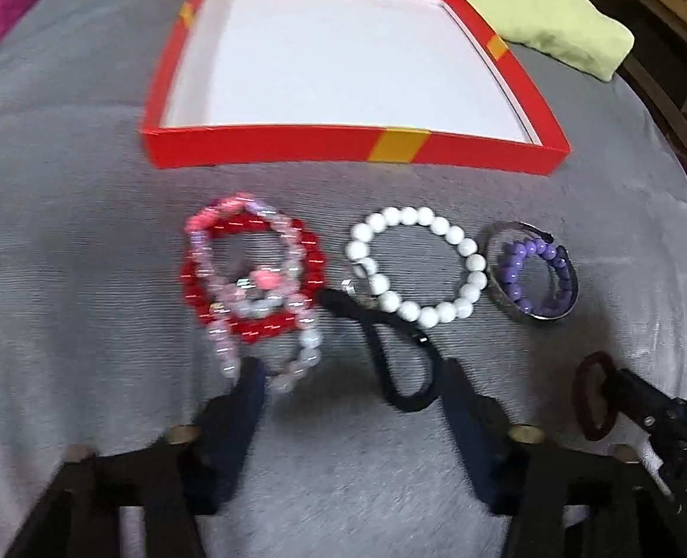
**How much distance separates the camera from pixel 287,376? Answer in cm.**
About 14.1 centimetres.

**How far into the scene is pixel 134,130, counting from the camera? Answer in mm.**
Roughly 172 millimetres.

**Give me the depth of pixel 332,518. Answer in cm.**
Approximately 12.4 centimetres.

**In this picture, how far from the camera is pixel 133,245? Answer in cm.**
Pixel 133,245 sits about 14.7 centimetres away.

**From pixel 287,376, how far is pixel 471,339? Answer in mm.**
About 87 millimetres apart.

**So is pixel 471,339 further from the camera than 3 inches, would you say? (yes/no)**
yes

